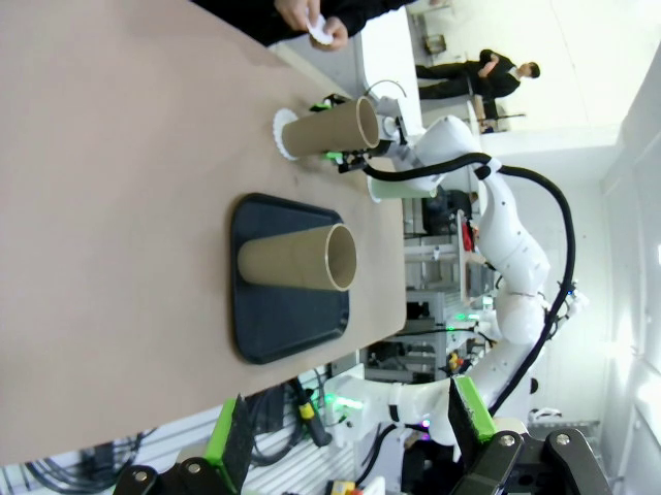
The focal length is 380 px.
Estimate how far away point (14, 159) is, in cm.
25.6
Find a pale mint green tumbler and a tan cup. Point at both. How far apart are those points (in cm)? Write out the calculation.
Pale mint green tumbler: at (394, 193), depth: about 94.9 cm
Tan cup: at (315, 258), depth: about 45.4 cm
Offset in the image plane: about 24.3 cm
Depth offset = 94.9 - 45.4 = 49.5 cm
Straight-line distance = sqrt(offset in the image plane^2 + depth offset^2) = sqrt(24.3^2 + 49.5^2) = 55.1 cm
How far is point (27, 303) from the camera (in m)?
0.27
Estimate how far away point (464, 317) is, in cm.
273.1
